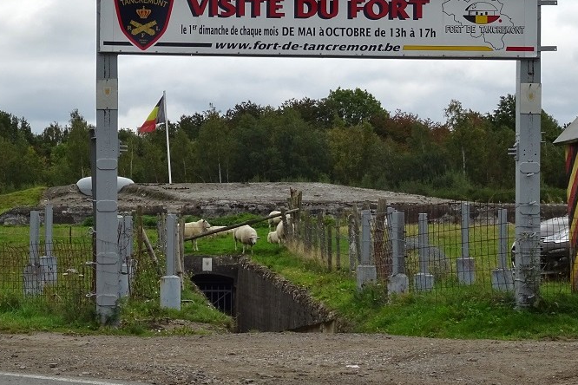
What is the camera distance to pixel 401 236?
647 inches

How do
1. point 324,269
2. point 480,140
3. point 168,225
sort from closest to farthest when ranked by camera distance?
1. point 168,225
2. point 324,269
3. point 480,140

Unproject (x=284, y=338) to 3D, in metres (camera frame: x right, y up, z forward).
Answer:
(-0.06, -1.90, 13.71)

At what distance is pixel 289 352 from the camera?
39.8 ft

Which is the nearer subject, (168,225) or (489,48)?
(489,48)

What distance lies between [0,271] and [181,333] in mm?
6069

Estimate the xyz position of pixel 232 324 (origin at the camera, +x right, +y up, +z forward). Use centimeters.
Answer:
(-94, -219, 1744)

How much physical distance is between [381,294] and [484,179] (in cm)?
6239

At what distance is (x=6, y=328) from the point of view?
14.6m

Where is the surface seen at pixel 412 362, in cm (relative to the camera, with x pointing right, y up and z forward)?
(130, -178, 1110)

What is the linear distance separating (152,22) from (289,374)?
5.91m

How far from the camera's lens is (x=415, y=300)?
51.2 feet

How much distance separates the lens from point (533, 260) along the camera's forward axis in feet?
46.1

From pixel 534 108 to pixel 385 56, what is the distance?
213 centimetres

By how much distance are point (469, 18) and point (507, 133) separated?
6541 centimetres

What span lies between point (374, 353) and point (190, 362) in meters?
2.06

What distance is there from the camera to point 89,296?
48.9ft

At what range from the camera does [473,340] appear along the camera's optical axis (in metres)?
12.9

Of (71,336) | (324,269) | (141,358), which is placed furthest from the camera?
(324,269)

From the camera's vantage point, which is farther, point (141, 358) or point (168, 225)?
point (168, 225)

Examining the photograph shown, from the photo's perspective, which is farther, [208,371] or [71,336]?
[71,336]

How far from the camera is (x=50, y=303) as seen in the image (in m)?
15.9

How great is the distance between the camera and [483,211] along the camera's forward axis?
3913 centimetres
